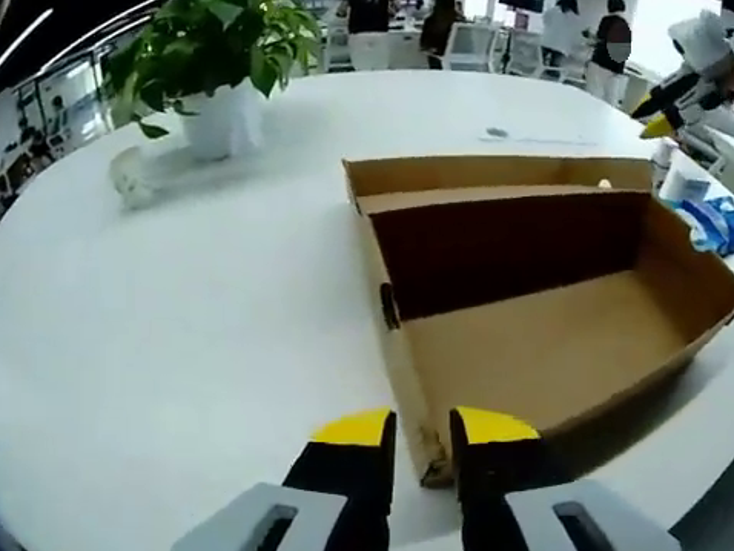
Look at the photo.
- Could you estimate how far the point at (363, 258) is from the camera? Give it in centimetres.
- I'd estimate 30.6 centimetres.
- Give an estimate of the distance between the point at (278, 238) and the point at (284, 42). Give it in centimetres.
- approx 34.6 centimetres
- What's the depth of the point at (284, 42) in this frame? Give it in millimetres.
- 415 millimetres or so.
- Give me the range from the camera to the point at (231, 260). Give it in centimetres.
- Looks like 31.6 centimetres.
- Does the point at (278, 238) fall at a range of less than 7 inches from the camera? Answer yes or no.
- no
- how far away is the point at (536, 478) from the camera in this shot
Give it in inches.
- Close to 2.4 inches.
